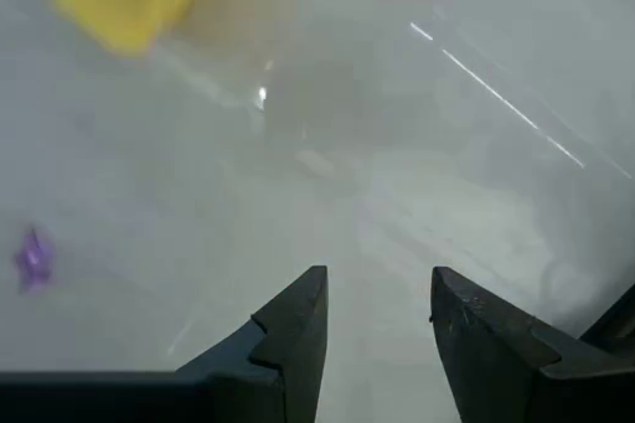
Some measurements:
left or right to line up w/ the small purple trinket?
Left
What is the depth gap between the gripper fingertips and the small purple trinket, along the approach direction only in cm?
13.2 centimetres
